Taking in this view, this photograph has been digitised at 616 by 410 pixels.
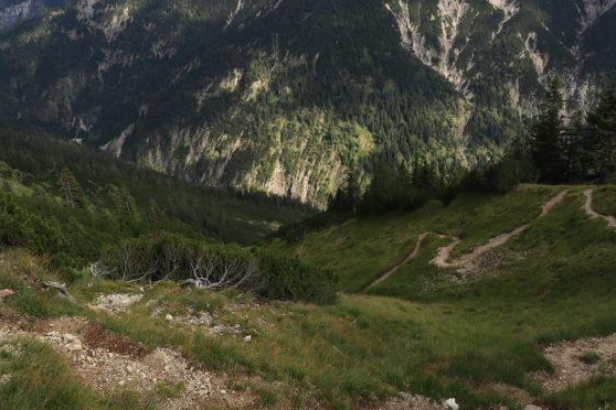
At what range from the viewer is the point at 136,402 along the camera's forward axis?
1001cm

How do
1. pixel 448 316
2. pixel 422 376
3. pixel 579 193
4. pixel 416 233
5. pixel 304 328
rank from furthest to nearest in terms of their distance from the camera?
pixel 416 233
pixel 579 193
pixel 448 316
pixel 304 328
pixel 422 376

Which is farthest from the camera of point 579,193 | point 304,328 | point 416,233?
point 416,233

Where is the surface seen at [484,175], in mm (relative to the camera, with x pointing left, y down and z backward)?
(-25986, -4227, -68812)

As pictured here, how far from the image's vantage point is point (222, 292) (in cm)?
2240

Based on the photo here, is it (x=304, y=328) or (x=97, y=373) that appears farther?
(x=304, y=328)

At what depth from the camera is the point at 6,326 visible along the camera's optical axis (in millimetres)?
14183

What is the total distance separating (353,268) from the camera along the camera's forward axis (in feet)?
203

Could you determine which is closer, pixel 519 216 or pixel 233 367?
pixel 233 367

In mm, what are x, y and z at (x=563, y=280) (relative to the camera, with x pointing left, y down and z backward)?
(-20686, 6153, -37437)

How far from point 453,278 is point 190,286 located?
102 feet

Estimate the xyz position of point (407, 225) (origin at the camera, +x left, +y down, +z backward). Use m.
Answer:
(-14.95, 3.00, -70.82)

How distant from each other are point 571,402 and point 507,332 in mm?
12478

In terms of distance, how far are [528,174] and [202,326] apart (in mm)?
64622

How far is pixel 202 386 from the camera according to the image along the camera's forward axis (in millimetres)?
13332

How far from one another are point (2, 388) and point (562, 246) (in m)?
44.9

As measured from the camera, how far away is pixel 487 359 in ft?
61.6

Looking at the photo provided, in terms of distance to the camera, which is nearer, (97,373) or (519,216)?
(97,373)

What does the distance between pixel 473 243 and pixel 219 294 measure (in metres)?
38.9

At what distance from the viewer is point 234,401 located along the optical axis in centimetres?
1271

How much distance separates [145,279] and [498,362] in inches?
616

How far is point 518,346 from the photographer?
21.6 m

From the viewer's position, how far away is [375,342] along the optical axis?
20.3 metres
